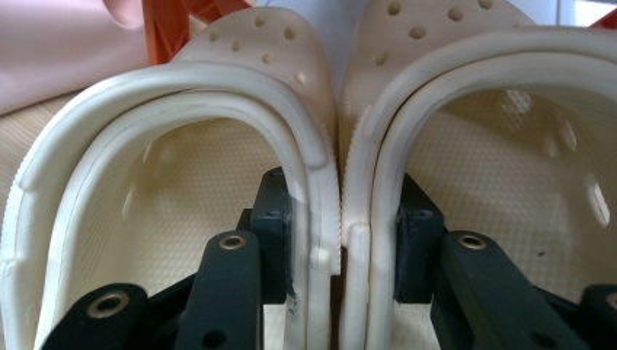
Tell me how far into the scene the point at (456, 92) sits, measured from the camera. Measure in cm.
7.4 cm
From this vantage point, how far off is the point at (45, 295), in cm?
9.2 cm
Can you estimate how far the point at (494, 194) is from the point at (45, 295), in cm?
17.1 cm
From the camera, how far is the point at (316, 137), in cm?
8.1 cm
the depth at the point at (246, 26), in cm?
13.5 cm
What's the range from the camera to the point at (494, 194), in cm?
14.3 cm
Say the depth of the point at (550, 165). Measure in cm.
14.1 cm
